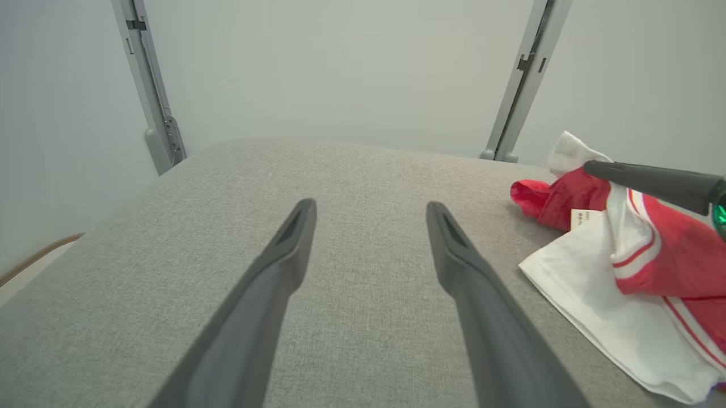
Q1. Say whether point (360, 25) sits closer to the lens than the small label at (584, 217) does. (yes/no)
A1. No.

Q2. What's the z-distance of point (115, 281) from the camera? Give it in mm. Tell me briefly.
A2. The depth is 216 millimeters.

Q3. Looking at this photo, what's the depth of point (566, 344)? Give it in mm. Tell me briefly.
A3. Looks like 195 millimeters.

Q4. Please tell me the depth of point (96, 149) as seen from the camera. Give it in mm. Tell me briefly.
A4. It's roughly 566 millimeters from the lens.

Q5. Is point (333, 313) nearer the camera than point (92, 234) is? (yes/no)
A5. Yes.

